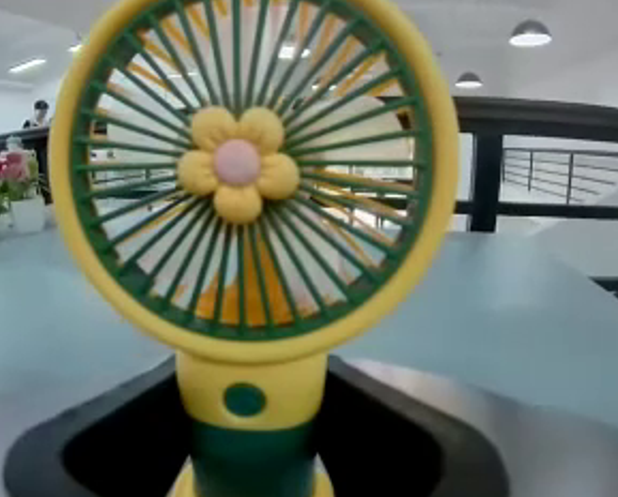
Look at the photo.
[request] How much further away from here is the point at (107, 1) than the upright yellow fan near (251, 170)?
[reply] 2.520 m
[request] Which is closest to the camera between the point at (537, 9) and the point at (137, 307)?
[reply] the point at (137, 307)
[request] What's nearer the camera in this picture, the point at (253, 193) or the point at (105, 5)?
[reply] the point at (253, 193)
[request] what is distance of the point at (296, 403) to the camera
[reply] 0.073 m
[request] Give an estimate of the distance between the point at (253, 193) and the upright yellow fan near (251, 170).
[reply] 0.005 m
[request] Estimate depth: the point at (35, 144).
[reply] 0.901 m
